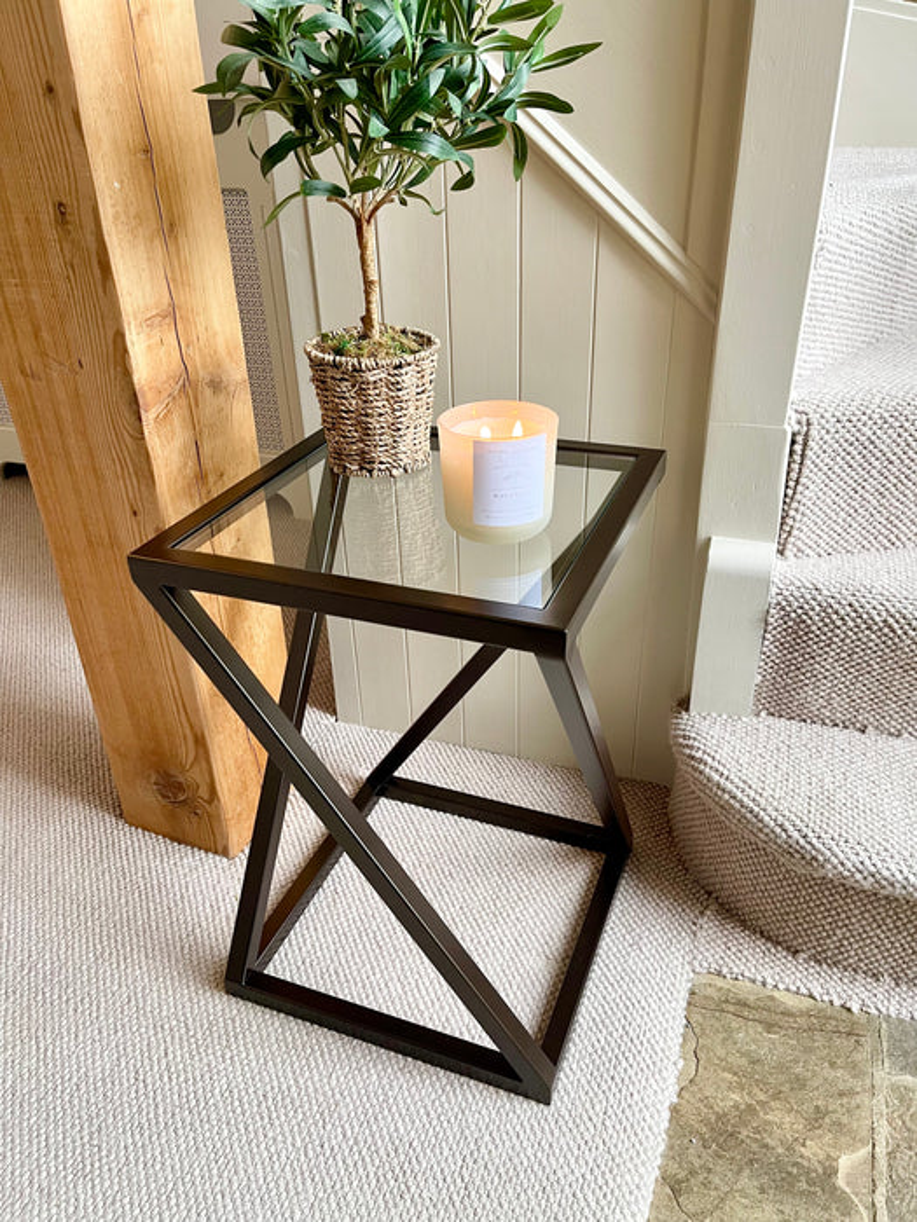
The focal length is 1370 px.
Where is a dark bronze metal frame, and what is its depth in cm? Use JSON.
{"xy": [344, 810], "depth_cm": 117.4}
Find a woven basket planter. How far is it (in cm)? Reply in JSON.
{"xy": [376, 407], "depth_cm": 117.1}
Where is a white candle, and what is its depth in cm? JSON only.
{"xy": [498, 468], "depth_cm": 109.9}
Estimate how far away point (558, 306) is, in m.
1.339
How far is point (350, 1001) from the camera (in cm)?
131.5
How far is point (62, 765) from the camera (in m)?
1.647
